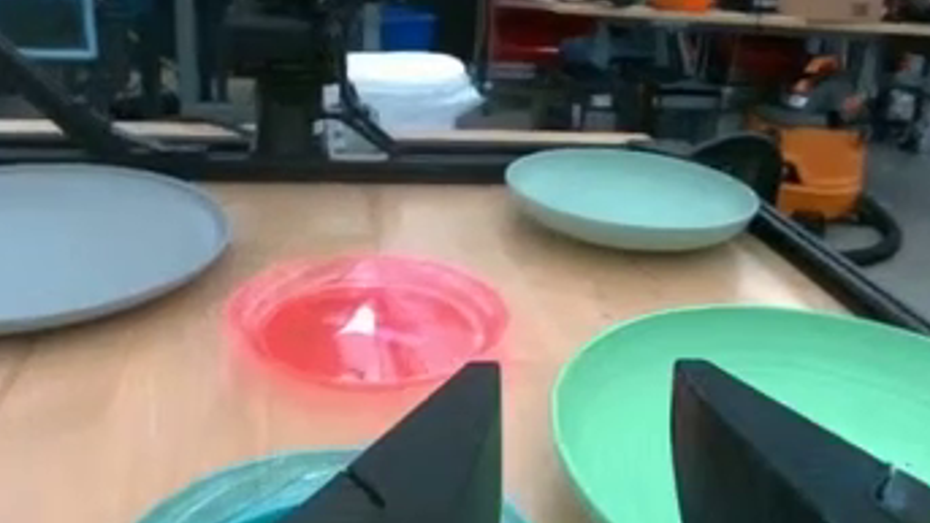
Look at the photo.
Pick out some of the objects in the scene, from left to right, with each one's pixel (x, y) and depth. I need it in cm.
1. pink plate: [351, 321]; 50.7 cm
2. white plastic container: [405, 90]; 241.8 cm
3. red storage bin: [521, 36]; 413.7 cm
4. light green round plate: [616, 199]; 73.0 cm
5. orange vacuum cleaner: [820, 126]; 326.7 cm

